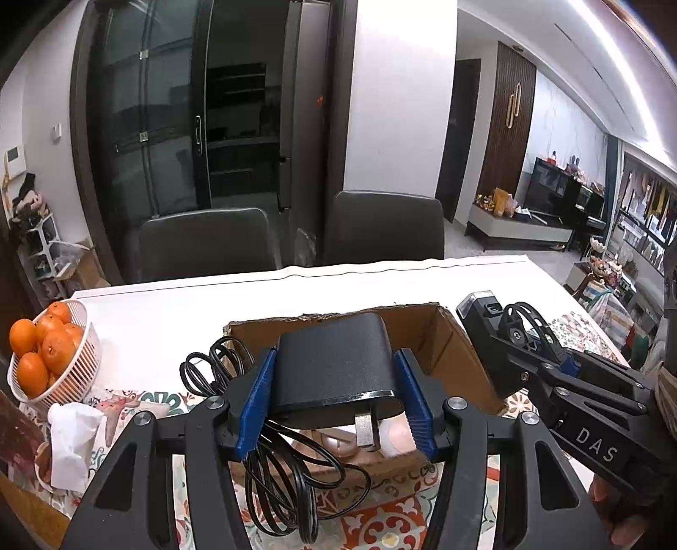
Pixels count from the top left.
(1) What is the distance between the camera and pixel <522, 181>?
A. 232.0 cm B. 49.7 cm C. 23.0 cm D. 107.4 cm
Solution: A
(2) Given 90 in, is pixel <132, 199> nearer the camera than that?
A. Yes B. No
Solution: A
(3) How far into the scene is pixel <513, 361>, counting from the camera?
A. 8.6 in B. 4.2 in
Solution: B
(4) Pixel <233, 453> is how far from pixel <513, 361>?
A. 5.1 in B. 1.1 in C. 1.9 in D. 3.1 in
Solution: A
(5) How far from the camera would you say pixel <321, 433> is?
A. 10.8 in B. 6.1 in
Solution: A
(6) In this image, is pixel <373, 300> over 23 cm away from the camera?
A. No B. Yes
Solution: B
